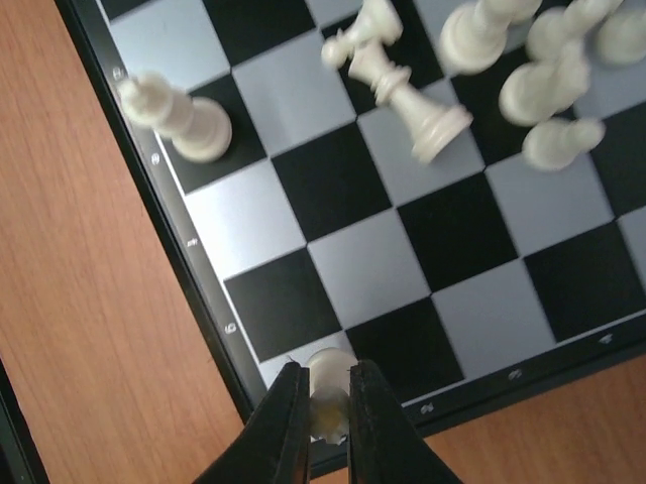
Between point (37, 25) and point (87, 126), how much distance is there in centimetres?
4.2

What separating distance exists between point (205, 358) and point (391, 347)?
73 mm

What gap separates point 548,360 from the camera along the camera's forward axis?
131 millimetres

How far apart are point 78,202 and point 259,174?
7.8cm

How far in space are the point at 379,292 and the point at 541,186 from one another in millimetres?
63

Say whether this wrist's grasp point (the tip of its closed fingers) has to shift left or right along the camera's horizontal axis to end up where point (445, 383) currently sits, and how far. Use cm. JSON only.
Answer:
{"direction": "right", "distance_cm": 4.0}

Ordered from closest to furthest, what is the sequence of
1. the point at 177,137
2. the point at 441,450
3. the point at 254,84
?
the point at 177,137
the point at 254,84
the point at 441,450

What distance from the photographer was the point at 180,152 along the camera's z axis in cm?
13.3

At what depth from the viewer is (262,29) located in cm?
12.8

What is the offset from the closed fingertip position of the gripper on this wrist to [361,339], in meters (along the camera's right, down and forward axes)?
(0.012, -0.001, 0.039)

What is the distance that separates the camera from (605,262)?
0.127 meters

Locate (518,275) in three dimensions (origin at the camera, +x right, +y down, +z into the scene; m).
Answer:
(0.064, 0.011, 0.129)

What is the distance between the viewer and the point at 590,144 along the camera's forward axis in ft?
0.341

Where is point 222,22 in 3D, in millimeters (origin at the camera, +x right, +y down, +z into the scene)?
(-33, -72, 129)

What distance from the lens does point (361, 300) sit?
0.133 metres

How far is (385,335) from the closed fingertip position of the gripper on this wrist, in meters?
0.043

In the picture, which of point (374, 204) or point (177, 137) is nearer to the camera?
point (177, 137)

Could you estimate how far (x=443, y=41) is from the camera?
0.401 ft

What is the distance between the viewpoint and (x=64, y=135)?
0.152m

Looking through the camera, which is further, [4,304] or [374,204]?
[4,304]

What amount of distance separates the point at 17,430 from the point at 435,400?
0.170 metres

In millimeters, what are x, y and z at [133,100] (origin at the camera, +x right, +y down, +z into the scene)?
(-43, -32, 88)

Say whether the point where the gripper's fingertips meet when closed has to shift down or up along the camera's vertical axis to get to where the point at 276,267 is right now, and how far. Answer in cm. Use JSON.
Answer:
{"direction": "up", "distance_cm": 2.5}

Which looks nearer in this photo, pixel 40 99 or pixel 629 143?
pixel 629 143

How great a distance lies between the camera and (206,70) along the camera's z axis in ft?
0.428

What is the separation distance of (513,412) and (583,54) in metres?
0.127

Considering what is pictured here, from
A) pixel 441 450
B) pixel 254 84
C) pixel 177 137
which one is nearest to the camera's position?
pixel 177 137
